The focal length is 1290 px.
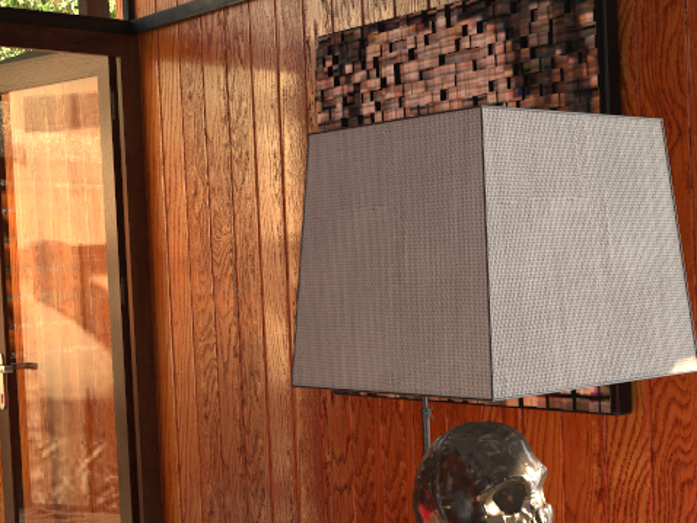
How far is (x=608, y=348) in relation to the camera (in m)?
1.28

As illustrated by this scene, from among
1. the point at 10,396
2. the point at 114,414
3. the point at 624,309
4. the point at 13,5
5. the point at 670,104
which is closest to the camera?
the point at 624,309

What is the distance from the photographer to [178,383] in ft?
12.6

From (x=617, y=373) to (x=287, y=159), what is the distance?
7.13ft

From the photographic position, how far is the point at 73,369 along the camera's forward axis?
13.6 ft

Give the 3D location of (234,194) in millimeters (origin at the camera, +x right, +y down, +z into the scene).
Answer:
(-307, -181, 3586)

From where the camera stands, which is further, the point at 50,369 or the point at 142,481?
the point at 50,369

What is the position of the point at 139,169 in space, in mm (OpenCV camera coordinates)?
(-613, -270, 3943)

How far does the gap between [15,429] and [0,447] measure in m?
0.10

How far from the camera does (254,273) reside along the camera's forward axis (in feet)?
11.6

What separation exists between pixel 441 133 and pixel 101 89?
2.90 metres

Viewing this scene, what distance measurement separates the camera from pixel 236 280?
359 centimetres

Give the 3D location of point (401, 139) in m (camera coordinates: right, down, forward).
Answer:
(0.05, -0.12, 1.30)

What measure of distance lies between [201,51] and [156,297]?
29.6 inches

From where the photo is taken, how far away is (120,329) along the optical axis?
3.98m

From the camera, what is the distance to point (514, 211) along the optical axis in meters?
1.22

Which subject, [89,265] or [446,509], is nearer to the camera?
[446,509]

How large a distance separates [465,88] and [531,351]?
5.29 feet

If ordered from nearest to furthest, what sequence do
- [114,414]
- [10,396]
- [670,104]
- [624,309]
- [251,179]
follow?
[624,309], [670,104], [251,179], [114,414], [10,396]

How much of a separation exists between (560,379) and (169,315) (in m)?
2.74

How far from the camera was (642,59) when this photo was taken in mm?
2459

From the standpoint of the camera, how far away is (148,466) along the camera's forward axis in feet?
12.9

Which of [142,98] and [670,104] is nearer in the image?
[670,104]
